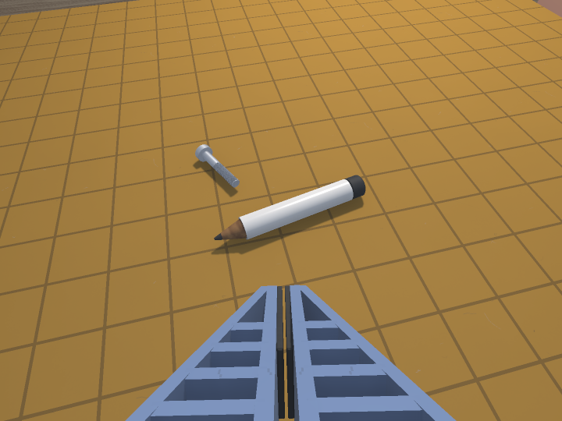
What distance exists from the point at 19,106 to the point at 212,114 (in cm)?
16.5

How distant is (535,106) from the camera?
0.948ft

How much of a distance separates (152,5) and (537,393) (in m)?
0.499

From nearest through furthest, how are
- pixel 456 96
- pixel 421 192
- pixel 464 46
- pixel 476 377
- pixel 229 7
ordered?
1. pixel 476 377
2. pixel 421 192
3. pixel 456 96
4. pixel 464 46
5. pixel 229 7

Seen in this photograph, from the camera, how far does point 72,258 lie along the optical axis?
0.681ft

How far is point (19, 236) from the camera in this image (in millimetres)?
218

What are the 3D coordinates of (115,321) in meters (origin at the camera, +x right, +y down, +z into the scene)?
(-0.083, 0.056, 0.183)

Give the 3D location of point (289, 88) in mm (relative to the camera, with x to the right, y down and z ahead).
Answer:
(8, -105, 313)

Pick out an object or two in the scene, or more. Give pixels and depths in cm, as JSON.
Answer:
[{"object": "marker", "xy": [294, 209], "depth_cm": 21.1}, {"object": "bolt", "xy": [207, 157], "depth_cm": 24.7}]

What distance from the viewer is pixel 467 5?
411 mm

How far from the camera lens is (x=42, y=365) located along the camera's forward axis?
0.170m

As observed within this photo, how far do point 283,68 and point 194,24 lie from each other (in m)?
0.136

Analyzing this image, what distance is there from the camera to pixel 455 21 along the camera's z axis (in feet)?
1.269

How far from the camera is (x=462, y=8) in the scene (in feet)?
1.336

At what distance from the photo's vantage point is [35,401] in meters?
0.161

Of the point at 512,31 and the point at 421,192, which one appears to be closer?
the point at 421,192

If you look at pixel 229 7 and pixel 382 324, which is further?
pixel 229 7

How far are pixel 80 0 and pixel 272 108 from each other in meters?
2.670
